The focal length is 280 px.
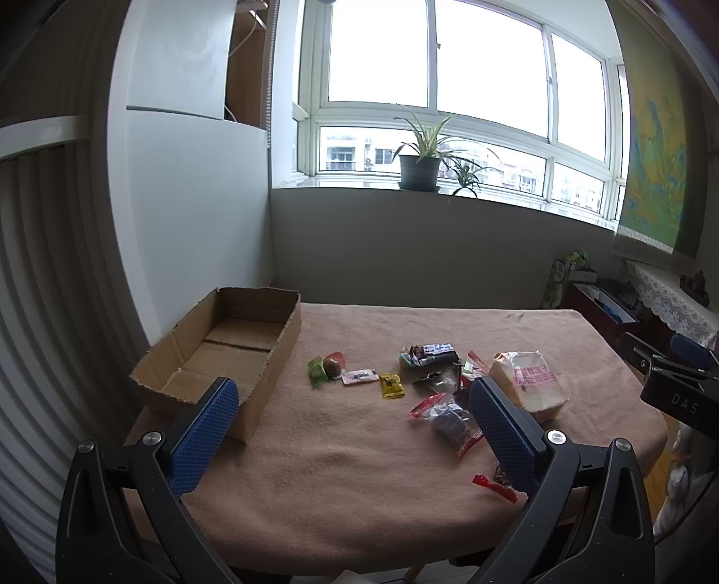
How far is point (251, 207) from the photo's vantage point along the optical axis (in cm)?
70.2

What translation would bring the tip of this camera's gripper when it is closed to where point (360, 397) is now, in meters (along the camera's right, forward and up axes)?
(0.007, 0.201, -0.089)

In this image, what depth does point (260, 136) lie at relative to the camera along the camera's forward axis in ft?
2.246

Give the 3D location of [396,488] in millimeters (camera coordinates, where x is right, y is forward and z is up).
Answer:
(40, 219, -183)

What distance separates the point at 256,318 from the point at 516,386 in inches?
16.68

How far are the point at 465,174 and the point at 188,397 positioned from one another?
79.3cm

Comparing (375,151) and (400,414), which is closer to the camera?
(400,414)

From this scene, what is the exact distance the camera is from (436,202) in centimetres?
84.0

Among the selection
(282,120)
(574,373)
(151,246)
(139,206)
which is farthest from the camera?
(282,120)

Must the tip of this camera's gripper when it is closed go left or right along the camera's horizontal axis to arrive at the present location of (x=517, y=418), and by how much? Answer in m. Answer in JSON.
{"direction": "right", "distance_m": 0.054}

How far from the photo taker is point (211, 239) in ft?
1.645

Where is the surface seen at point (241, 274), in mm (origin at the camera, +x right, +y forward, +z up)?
(-293, 675, 63)

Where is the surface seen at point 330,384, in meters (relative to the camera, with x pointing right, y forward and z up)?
(-0.031, 0.350, -0.112)

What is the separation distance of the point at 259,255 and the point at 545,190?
1828 millimetres

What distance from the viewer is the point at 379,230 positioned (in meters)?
0.888

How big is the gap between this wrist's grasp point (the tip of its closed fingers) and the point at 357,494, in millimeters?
171

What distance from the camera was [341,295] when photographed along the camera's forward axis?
3.268 feet

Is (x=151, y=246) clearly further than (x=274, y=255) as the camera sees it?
No

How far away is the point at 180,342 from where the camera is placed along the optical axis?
349 mm

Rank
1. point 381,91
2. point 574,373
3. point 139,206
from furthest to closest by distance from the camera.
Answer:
point 381,91
point 574,373
point 139,206

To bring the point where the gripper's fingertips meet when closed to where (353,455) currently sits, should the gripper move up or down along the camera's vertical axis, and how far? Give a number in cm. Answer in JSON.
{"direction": "down", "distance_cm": 12.7}

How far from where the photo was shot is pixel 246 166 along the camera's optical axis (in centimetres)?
62.6

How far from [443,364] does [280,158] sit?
860mm

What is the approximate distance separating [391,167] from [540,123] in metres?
1.134

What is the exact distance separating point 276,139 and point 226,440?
0.894 meters

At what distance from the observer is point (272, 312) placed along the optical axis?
46.3cm

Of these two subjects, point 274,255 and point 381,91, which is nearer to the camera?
point 274,255
